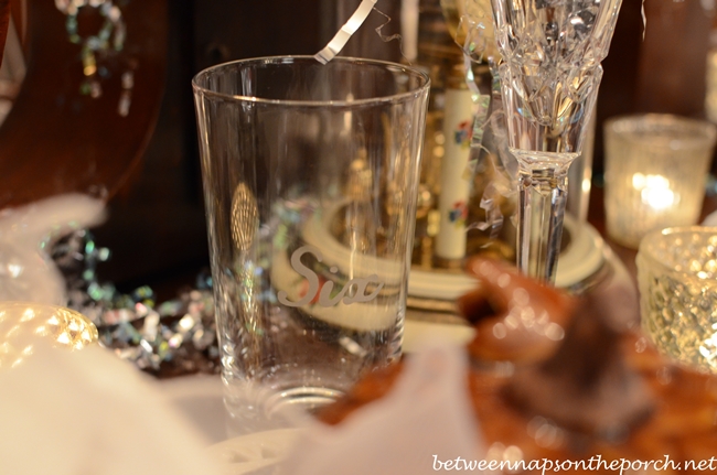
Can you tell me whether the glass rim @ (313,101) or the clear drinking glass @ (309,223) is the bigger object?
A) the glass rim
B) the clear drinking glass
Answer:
B
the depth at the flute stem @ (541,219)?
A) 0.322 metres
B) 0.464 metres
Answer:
B
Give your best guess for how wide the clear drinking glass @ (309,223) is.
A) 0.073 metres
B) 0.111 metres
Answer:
A
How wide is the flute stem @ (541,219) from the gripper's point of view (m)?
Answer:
0.017 metres
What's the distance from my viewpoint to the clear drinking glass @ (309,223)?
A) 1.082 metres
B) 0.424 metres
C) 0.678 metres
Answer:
B
